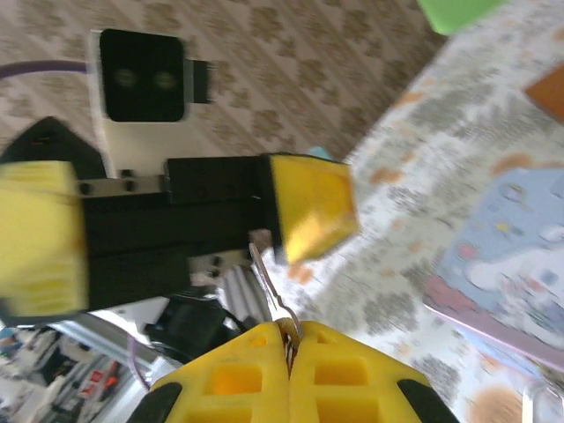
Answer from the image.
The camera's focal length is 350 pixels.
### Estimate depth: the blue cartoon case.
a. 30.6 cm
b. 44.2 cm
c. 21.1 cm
c

